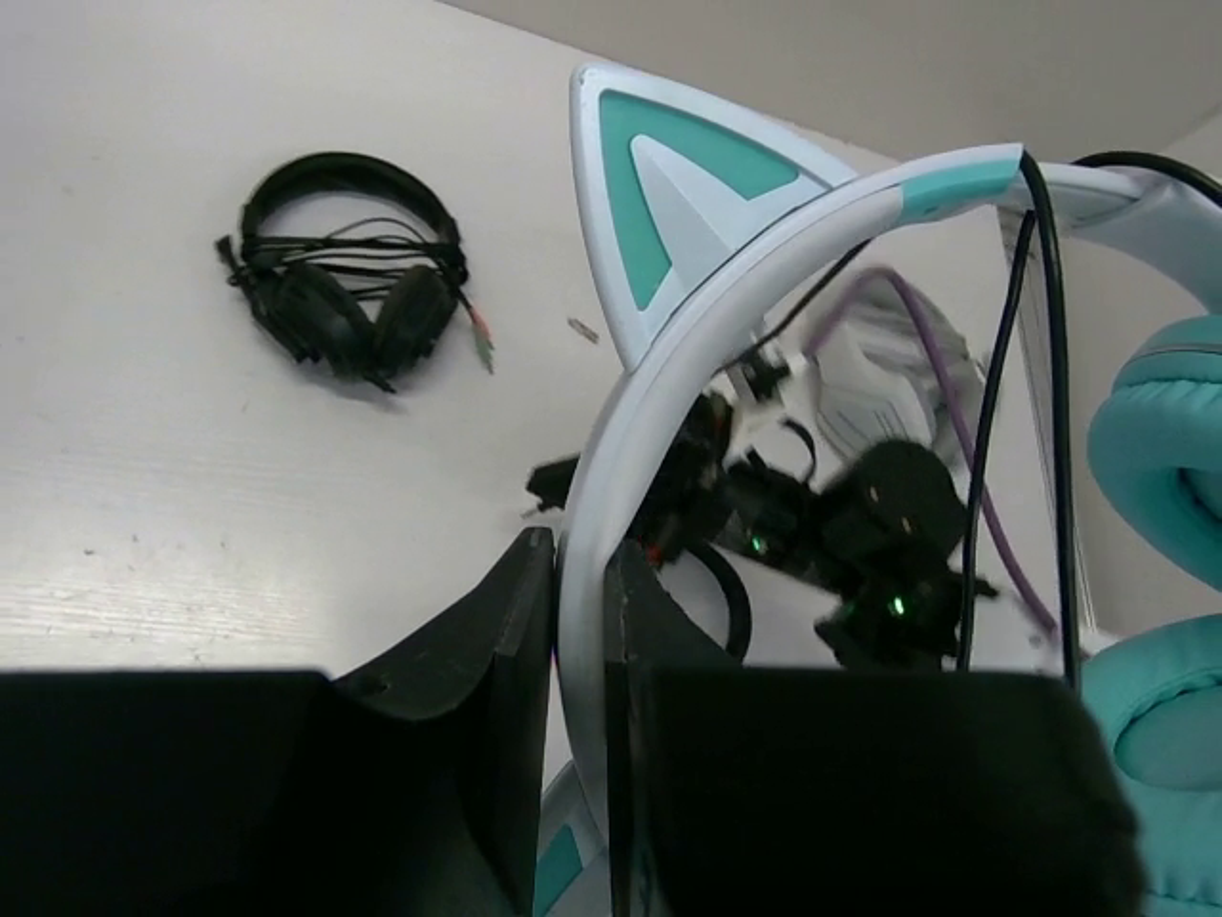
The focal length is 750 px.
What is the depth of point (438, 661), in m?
0.083
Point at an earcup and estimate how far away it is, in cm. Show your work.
Pixel: (319, 310)
Opposite edges: (285, 268), (369, 371)
Size in the image = √((369 − 285)² + (371 − 268)²) = 133 px
Actual size ≈ 8.8 cm
Depth = focal length × actual size / size in the image = 750 × 8.8 / 133 = 49.6 cm
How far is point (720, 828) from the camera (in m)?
0.032
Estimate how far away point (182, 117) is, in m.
0.568
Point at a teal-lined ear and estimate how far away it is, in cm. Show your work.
Pixel: (684, 172)
Opposite edges: (573, 79), (728, 257)
Size in the image = √((728 − 573)² + (257 − 79)²) = 236 px
Actual size ≈ 3.9 cm
Depth = focal length × actual size / size in the image = 750 × 3.9 / 236 = 12.4 cm
